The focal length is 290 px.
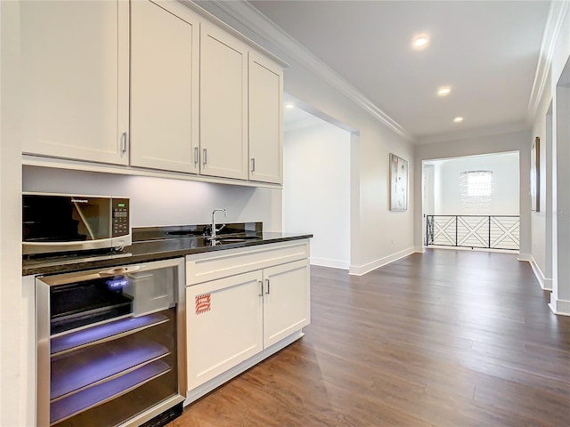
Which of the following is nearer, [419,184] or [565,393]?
[565,393]

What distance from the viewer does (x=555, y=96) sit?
313 centimetres

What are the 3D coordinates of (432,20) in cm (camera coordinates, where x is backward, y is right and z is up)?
(-279, 139, 182)

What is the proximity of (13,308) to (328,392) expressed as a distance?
161 centimetres

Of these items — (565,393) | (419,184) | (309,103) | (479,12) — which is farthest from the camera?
(419,184)

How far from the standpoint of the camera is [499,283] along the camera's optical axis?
4.40 meters

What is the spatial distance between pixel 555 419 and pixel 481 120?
19.3 ft

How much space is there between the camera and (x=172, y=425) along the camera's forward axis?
4.99 ft

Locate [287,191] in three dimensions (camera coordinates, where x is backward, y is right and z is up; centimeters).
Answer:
(-629, 5, 47)

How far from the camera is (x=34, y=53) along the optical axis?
130 centimetres

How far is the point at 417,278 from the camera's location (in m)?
4.68

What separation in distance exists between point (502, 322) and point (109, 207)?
11.4ft

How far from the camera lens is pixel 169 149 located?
1825 millimetres

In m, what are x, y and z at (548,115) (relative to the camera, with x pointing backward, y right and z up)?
(-4.07, 3.63, 1.36)

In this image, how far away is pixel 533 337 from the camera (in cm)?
253

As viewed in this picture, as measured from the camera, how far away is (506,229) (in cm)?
1037

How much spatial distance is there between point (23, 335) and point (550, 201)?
533 cm

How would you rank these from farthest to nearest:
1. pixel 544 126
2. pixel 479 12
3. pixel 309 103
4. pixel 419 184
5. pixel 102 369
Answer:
pixel 419 184 > pixel 544 126 > pixel 309 103 > pixel 479 12 > pixel 102 369

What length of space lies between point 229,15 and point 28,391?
2831 millimetres

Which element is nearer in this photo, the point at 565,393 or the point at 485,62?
the point at 565,393

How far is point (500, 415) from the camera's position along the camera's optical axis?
1.58m

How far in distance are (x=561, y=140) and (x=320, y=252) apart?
12.7ft
